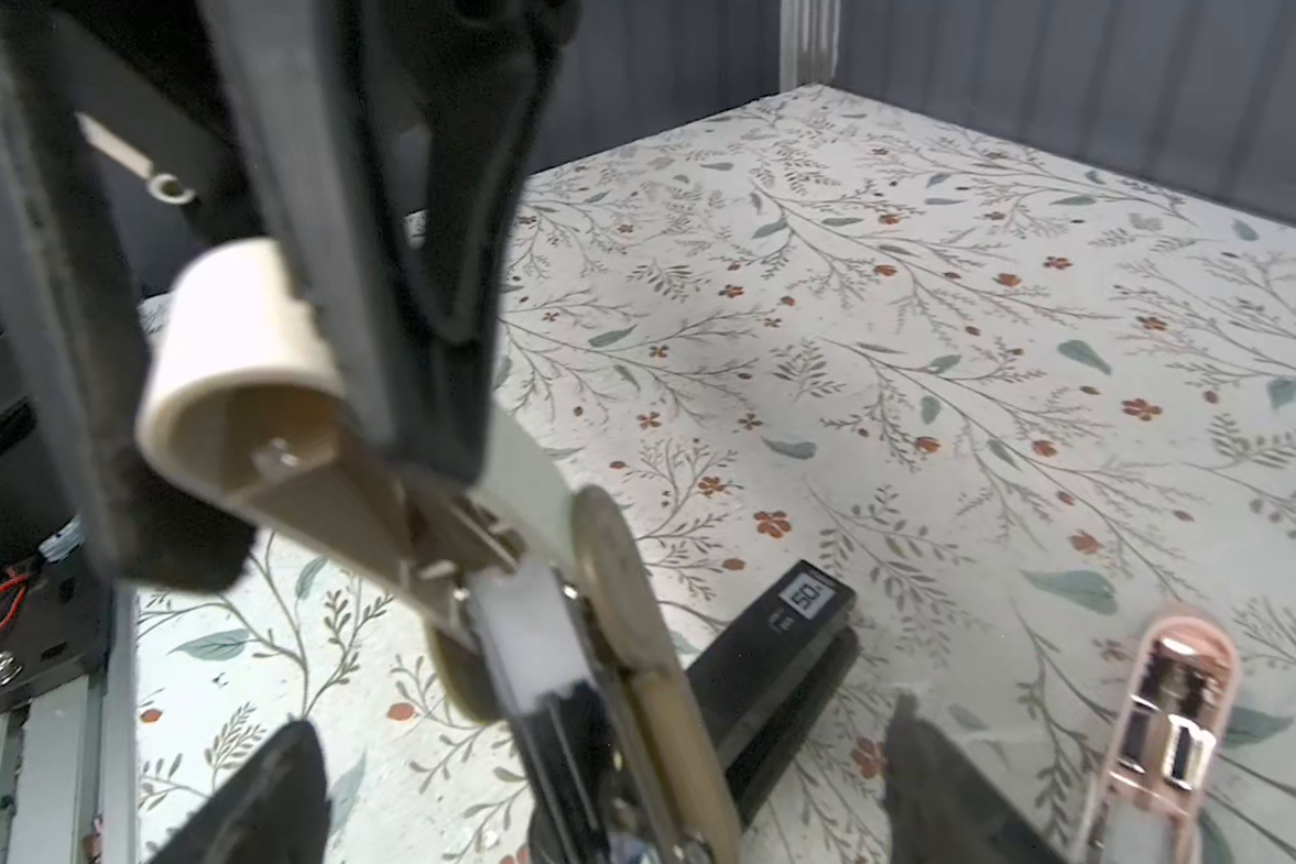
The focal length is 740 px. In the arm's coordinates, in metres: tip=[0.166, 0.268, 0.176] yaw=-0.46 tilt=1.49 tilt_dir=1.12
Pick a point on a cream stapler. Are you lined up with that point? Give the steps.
Cream stapler: pixel (620, 611)
Going straight down, the gripper lands at: (614, 861)
Offset right in the picture ≈ 0.003 m
Offset up in the picture ≈ 0.016 m
Picture right, in the arm's axes = (cos(yaw), sin(yaw)) = (cos(-0.46), sin(-0.46)) = (0.896, -0.444)
Picture up, in the arm's axes = (-sin(yaw), cos(yaw)) = (0.444, 0.896)
Move = offset right × picture right + offset up × picture up = 0.003 × (0.896, -0.444) + 0.016 × (0.444, 0.896) = (0.010, 0.013) m
Target = tip + move = (0.166, 0.268) + (0.010, 0.013) = (0.176, 0.281) m
Length of the move = √(0.010² + 0.013²) = 0.016 m
Lined up (within 0.02 m)? 0.016 < 0.02, so yes
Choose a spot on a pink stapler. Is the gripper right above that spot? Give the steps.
Pink stapler: pixel (1175, 725)
Going straight down, the gripper lands at: (614, 861)
Offset right in the picture ≈ 0.153 m
Offset up in the picture ≈ 0.069 m
Picture right, in the arm's axes = (cos(yaw), sin(yaw)) = (cos(-0.46), sin(-0.46)) = (0.896, -0.444)
Picture up, in the arm's axes = (-sin(yaw), cos(yaw)) = (0.444, 0.896)
Move = offset right × picture right + offset up × picture up = 0.153 × (0.896, -0.444) + 0.069 × (0.444, 0.896) = (0.168, -0.006) m
Target = tip + move = (0.166, 0.268) + (0.168, -0.006) = (0.334, 0.262) m
Length of the move = √(0.168² + (-0.006)²) = 0.168 m
Lined up (within 0.02 m)? 0.168 ≥ 0.02, so no
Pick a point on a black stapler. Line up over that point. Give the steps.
Black stapler: pixel (780, 669)
Going straight down, the gripper lands at: (614, 861)
Offset right in the picture ≈ 0.046 m
Offset up in the picture ≈ 0.096 m
Picture right, in the arm's axes = (cos(yaw), sin(yaw)) = (cos(-0.46), sin(-0.46)) = (0.896, -0.444)
Picture up, in the arm's axes = (-sin(yaw), cos(yaw)) = (0.444, 0.896)
Move = offset right × picture right + offset up × picture up = 0.046 × (0.896, -0.444) + 0.096 × (0.444, 0.896) = (0.084, 0.066) m
Target = tip + move = (0.166, 0.268) + (0.084, 0.066) = (0.250, 0.334) m
Length of the move = √(0.084² + 0.066²) = 0.107 m
Lined up already (within 0.02 m)? 0.107 ≥ 0.02, so no
